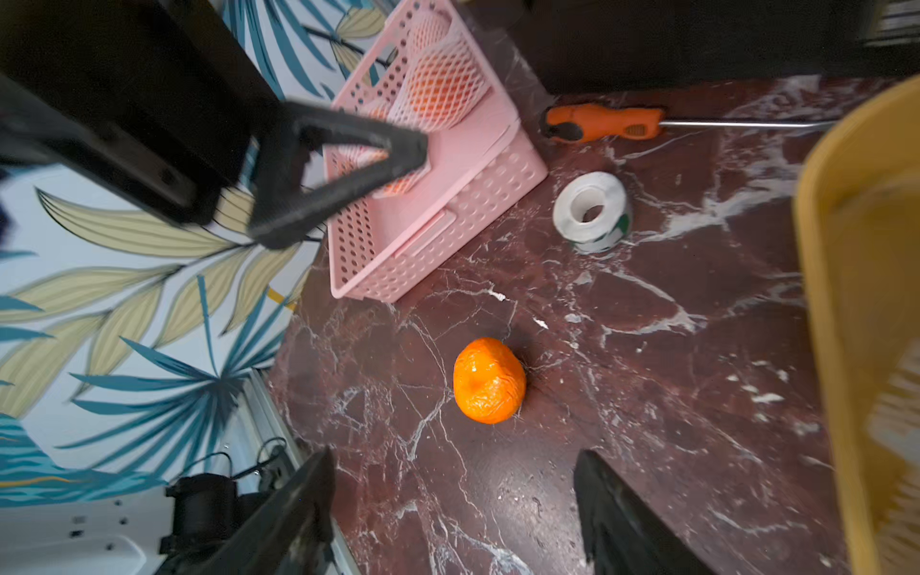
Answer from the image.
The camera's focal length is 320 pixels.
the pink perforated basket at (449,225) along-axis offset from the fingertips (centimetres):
24
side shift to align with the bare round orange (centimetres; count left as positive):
-3
